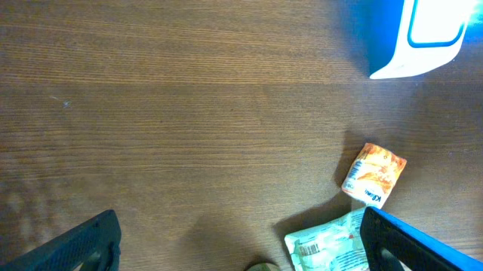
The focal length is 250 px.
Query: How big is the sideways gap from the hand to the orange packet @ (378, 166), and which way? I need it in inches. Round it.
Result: 7in to the right, more or less.
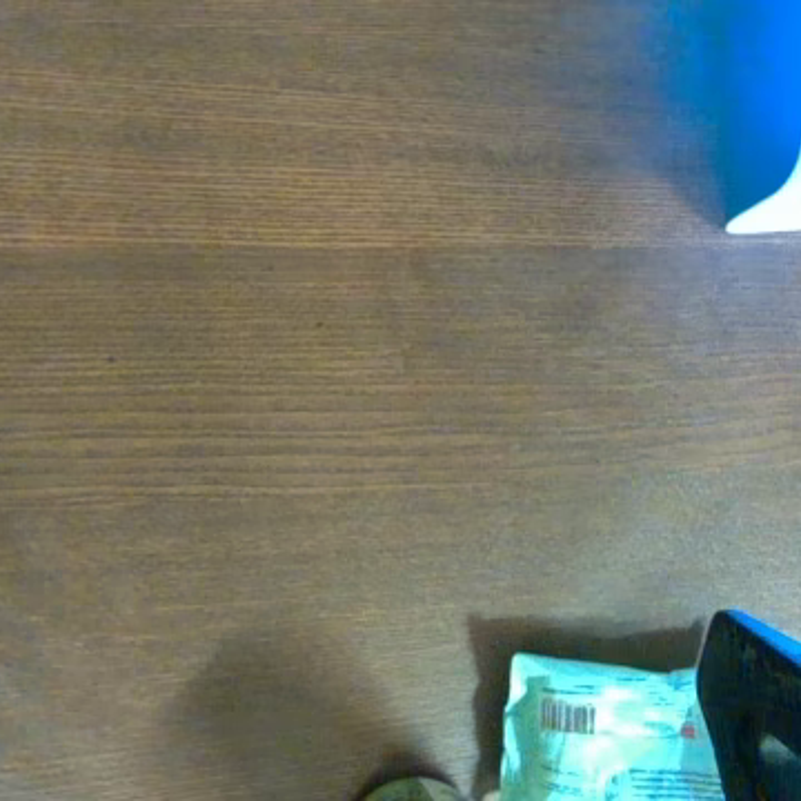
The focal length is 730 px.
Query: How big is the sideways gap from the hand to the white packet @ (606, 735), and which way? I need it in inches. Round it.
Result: 4in to the right, more or less.
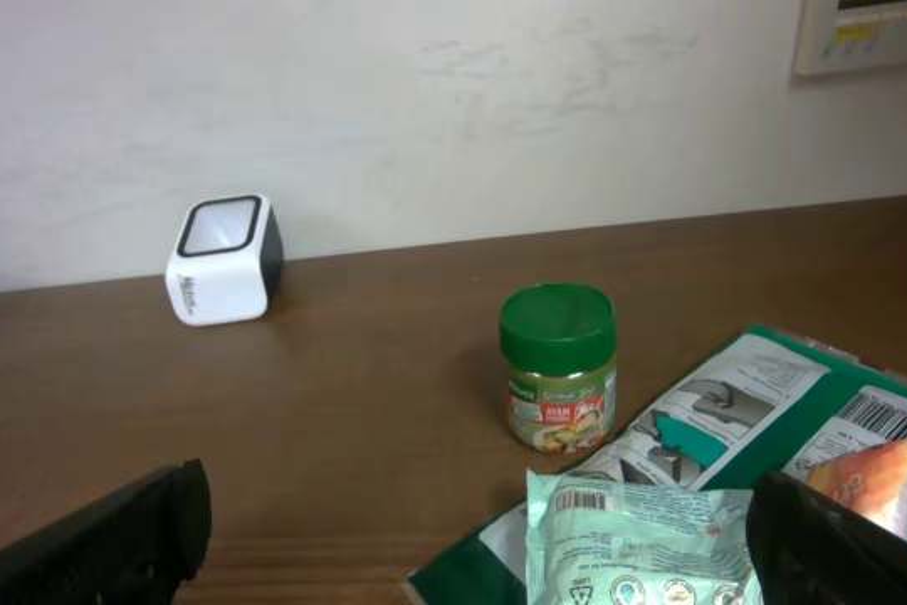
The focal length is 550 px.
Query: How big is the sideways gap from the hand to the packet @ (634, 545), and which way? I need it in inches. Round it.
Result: 3in to the right, more or less.
